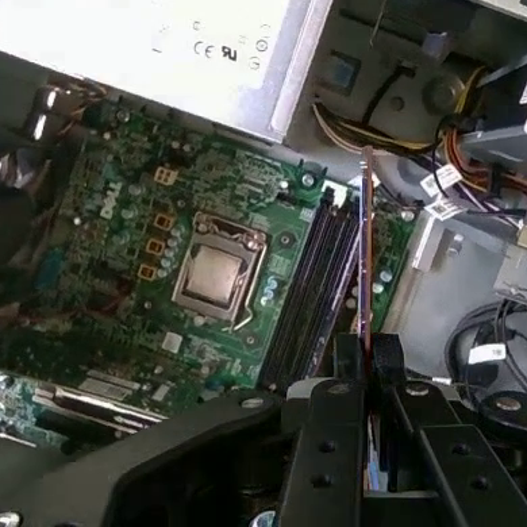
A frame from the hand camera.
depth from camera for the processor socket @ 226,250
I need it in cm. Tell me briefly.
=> In this image, the depth of the processor socket @ 226,250 is roughly 36.5 cm.
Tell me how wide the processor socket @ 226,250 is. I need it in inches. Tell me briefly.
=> Measured across, the processor socket @ 226,250 comes to 2.0 in.
